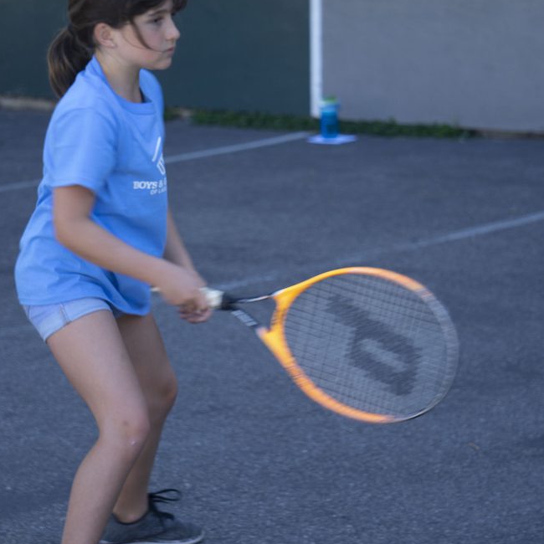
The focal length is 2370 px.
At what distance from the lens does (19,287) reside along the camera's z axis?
635 centimetres

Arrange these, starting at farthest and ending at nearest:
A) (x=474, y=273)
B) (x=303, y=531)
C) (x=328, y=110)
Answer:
(x=328, y=110)
(x=474, y=273)
(x=303, y=531)

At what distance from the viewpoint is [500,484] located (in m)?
8.13

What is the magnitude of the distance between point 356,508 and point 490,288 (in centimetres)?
502

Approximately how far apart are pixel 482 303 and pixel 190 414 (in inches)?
116

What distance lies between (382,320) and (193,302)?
1.28 m

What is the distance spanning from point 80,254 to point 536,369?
478 cm

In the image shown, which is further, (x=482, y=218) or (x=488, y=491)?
(x=482, y=218)

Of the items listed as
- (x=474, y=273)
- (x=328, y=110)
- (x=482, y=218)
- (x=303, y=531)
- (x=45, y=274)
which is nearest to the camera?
(x=45, y=274)

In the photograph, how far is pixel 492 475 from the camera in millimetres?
8287

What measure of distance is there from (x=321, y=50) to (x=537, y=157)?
16.6 ft

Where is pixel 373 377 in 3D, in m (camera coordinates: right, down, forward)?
(0.29, 0.30, 6.82)

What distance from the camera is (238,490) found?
8190 mm

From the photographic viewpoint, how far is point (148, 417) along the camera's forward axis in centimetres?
628

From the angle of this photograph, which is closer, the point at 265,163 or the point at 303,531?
the point at 303,531

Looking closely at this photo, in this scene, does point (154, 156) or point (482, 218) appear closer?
point (154, 156)

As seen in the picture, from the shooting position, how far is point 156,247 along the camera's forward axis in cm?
649

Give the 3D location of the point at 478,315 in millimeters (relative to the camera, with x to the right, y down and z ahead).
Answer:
(1032, 216, 11848)

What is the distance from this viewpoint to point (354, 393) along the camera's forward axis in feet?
22.3

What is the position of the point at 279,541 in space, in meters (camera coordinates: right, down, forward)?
(0.02, 0.84, 7.43)

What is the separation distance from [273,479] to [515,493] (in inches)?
35.4

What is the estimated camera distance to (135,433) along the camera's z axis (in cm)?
613

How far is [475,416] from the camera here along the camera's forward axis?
30.8ft
